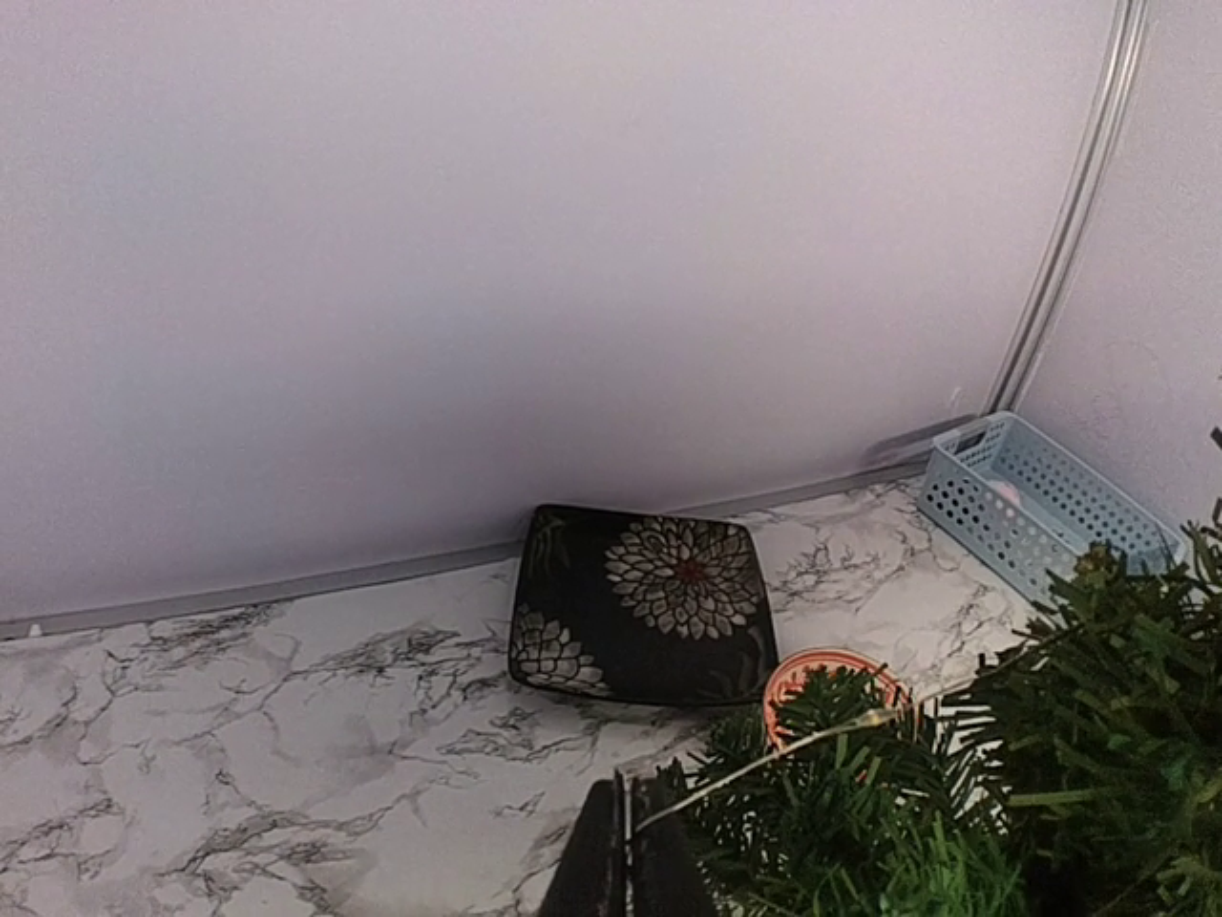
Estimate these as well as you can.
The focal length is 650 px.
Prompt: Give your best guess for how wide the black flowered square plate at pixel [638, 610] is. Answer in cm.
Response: 19.6cm

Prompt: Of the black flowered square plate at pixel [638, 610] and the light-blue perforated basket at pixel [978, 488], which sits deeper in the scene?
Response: the light-blue perforated basket

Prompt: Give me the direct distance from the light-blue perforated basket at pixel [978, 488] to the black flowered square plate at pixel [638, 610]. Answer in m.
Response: 0.383m

